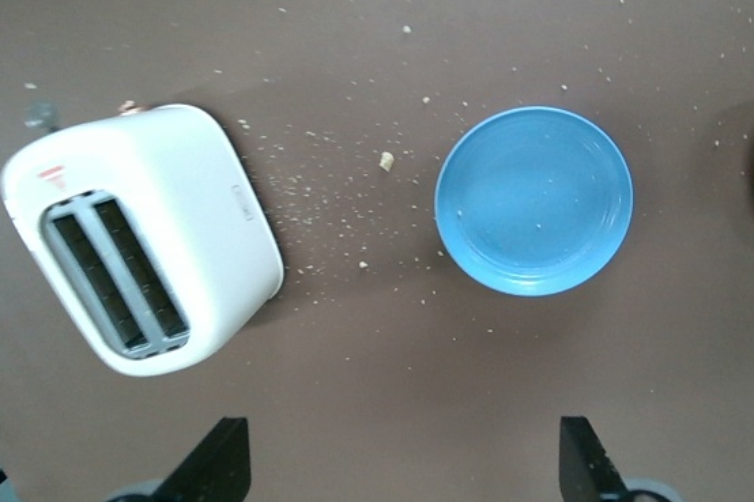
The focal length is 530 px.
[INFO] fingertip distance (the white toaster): 14 in.
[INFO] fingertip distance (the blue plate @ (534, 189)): 16 in.
